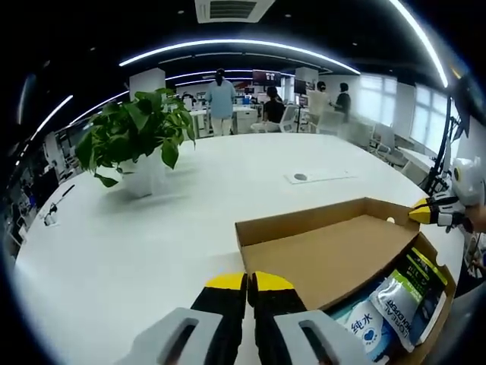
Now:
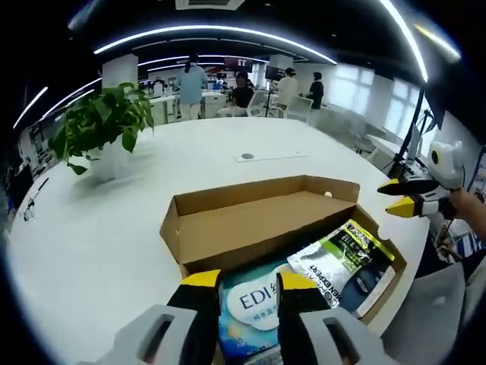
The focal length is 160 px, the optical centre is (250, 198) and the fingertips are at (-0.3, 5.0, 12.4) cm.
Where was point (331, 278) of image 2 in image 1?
[403, 311]
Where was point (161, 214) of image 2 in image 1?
[218, 242]
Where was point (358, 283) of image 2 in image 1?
[422, 312]
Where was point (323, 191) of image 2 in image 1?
[386, 216]
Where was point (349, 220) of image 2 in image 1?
[412, 249]
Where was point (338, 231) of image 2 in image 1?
[405, 262]
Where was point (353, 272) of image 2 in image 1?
[419, 302]
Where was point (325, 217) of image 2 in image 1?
[399, 250]
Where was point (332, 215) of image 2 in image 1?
[404, 247]
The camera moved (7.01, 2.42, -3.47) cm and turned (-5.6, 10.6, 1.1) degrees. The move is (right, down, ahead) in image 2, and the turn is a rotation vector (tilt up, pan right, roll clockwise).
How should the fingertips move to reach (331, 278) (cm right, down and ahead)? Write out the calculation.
In image 1: (403, 311)
Lens distortion: too large to triangulate
Estimated depth ≈ 16.6 cm
Right of the camera ≈ 10.2 cm
Down from the camera ≈ 10.1 cm
From the fingertips = (right, down, depth) - fingertips = (10.2, 10.1, 16.6) - (-0.3, 5.0, 12.4) = (10.5, 5.1, 4.2) cm
Would the fingertips close on that exact spot? no
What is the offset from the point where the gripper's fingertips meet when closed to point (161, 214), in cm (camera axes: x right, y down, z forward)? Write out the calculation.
In image 1: (218, 242)
Lens distortion: too large to triangulate
Estimated depth ≈ 29.6 cm
Right of the camera ≈ -18.6 cm
Down from the camera ≈ 3.2 cm
From the fingertips = (right, down, depth) - fingertips = (-18.6, 3.2, 29.6) - (-0.3, 5.0, 12.4) = (-18.3, -1.8, 17.2) cm
Would the fingertips close on that exact spot? no
